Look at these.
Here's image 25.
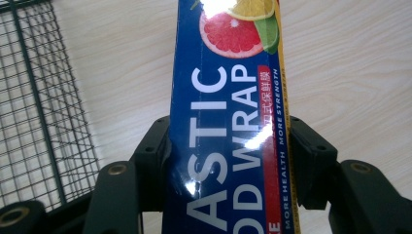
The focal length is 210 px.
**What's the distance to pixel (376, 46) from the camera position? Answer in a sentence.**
The camera is separated from pixel (376, 46) by 264 mm.

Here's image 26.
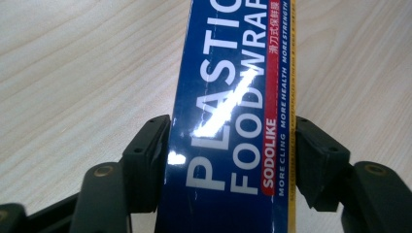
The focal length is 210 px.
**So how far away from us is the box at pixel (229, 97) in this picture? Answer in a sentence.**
From the viewpoint of this photo, the box at pixel (229, 97) is 86 mm away.

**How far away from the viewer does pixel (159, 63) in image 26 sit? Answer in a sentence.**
Pixel (159, 63) in image 26 lies at roughly 136 mm from the camera.

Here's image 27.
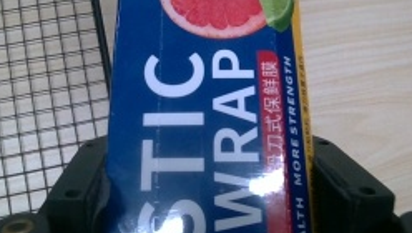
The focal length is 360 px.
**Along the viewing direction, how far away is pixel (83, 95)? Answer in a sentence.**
The camera is separated from pixel (83, 95) by 243 mm.

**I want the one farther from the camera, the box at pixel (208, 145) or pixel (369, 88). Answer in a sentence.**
In terms of distance to the camera, between the box at pixel (208, 145) and pixel (369, 88) the larger belongs to pixel (369, 88).

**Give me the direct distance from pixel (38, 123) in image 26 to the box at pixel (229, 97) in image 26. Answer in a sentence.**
The distance of pixel (38, 123) in image 26 from the box at pixel (229, 97) in image 26 is about 108 mm.

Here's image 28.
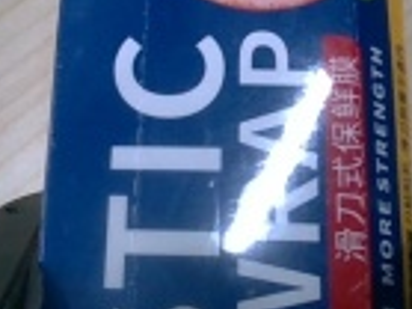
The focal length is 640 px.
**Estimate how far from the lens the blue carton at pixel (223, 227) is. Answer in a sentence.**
The distance from the camera to the blue carton at pixel (223, 227) comes out to 83 mm.

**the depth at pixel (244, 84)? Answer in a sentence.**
Pixel (244, 84) lies at roughly 89 mm from the camera.

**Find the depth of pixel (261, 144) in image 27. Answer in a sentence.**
Seen from the camera, pixel (261, 144) in image 27 lies at a depth of 85 mm.

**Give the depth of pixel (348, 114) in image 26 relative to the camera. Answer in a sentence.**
The depth of pixel (348, 114) in image 26 is 149 mm.

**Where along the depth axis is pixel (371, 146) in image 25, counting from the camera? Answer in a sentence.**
The estimated depth of pixel (371, 146) in image 25 from the camera is 239 mm.

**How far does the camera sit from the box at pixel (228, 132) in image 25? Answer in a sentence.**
The z-distance from the camera to the box at pixel (228, 132) in image 25 is 82 mm.

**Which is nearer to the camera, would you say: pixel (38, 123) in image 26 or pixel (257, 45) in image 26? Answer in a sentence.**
Pixel (38, 123) in image 26 and pixel (257, 45) in image 26 differ in depth, and the closer of them is pixel (257, 45) in image 26.

